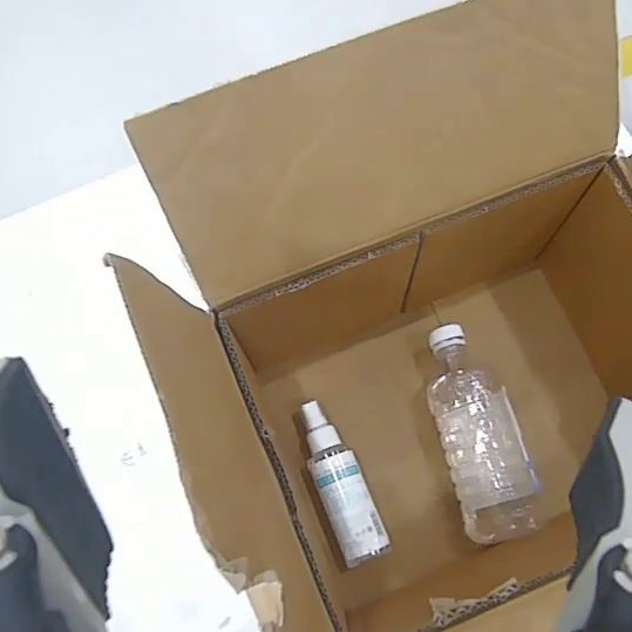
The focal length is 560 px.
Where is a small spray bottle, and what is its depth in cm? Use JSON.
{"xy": [334, 473], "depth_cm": 46.2}
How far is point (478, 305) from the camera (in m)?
0.529
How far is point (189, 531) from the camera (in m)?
0.492
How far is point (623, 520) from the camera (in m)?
0.094
